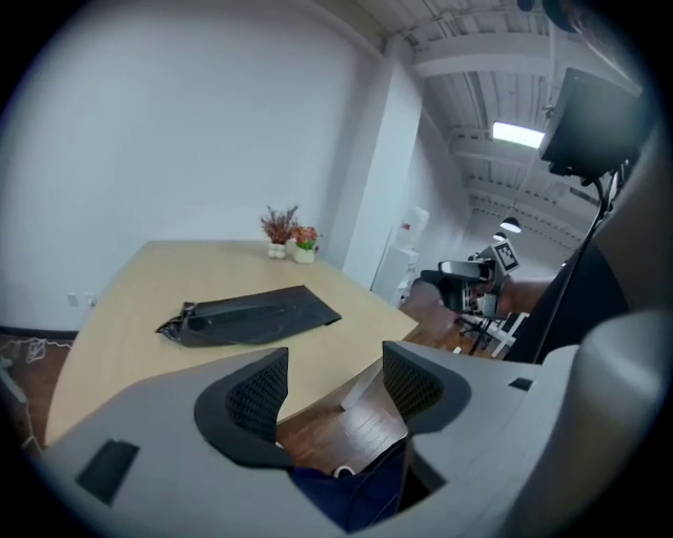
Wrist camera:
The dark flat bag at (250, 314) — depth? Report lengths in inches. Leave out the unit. 15.8
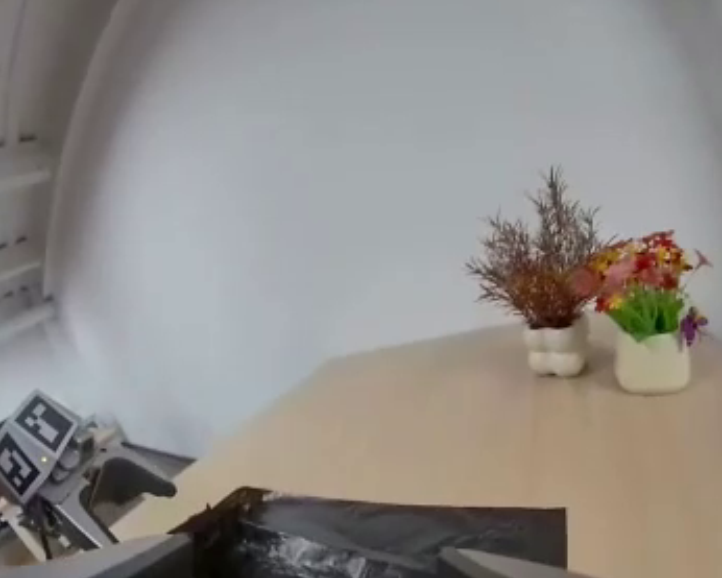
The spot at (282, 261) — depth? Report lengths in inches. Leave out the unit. 44.9
